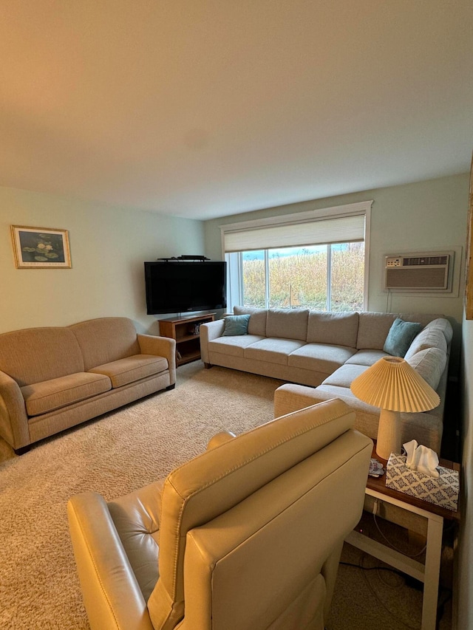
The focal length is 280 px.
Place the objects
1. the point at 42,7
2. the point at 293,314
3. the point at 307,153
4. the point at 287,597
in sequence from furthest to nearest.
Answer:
the point at 293,314
the point at 307,153
the point at 42,7
the point at 287,597

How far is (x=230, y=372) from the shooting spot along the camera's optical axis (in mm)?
4098

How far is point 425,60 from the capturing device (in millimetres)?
1332

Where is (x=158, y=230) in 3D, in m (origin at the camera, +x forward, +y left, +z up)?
(4.45, 1.23, 1.34)

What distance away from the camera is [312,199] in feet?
13.0

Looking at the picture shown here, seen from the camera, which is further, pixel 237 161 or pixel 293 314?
pixel 293 314

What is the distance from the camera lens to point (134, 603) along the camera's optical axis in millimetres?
764

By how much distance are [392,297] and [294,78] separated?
286cm

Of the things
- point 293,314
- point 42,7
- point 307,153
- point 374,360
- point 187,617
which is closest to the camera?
point 187,617

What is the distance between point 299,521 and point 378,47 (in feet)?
6.00

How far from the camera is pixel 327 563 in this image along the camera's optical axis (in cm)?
98

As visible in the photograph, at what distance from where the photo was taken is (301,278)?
4363 millimetres

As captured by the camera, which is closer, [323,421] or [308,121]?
[323,421]

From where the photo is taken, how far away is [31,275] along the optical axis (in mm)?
3125

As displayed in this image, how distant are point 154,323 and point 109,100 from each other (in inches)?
128

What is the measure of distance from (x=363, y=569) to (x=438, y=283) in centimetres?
293

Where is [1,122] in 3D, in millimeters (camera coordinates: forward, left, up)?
(1736, 1444, 1184)

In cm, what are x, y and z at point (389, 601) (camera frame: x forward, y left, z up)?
(126, -68, -128)

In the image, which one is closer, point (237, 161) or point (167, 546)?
point (167, 546)

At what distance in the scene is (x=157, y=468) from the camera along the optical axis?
2115 millimetres

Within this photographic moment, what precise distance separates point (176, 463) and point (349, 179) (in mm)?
3249

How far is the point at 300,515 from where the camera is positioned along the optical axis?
2.18 feet

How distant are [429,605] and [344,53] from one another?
2.33m
